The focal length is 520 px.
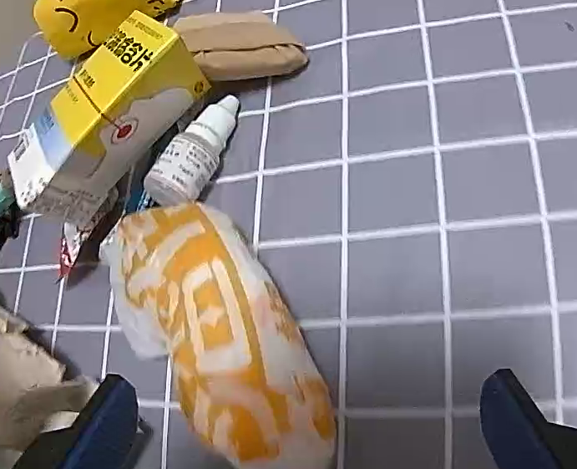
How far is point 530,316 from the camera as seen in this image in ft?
0.530

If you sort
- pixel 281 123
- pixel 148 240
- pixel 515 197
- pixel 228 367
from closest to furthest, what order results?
1. pixel 228 367
2. pixel 515 197
3. pixel 148 240
4. pixel 281 123

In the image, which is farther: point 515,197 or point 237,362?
point 515,197

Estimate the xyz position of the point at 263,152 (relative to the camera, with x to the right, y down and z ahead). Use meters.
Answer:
(-0.011, -0.037, 0.229)

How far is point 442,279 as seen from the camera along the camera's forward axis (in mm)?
178

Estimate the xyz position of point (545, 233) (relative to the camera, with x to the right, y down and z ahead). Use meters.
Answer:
(0.092, -0.001, 0.168)

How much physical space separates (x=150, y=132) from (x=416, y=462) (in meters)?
0.172

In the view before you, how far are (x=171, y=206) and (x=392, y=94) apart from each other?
108 mm

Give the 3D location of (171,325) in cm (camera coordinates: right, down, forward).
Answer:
(-4.0, 3.1, 17.3)

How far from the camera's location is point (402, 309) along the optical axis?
0.181m

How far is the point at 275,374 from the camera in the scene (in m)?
0.144

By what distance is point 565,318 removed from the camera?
156mm

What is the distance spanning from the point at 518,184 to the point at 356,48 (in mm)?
100

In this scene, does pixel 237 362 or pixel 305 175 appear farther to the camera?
pixel 305 175

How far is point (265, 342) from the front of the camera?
15.2 centimetres

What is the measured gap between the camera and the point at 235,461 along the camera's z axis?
0.134 metres

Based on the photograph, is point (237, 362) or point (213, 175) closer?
point (237, 362)

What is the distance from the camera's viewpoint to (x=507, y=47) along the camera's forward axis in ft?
0.651

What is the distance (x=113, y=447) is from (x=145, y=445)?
0.122 metres

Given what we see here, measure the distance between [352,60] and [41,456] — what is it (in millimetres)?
205

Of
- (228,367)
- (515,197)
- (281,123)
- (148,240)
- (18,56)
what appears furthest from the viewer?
(18,56)

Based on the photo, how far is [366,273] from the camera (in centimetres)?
19.1
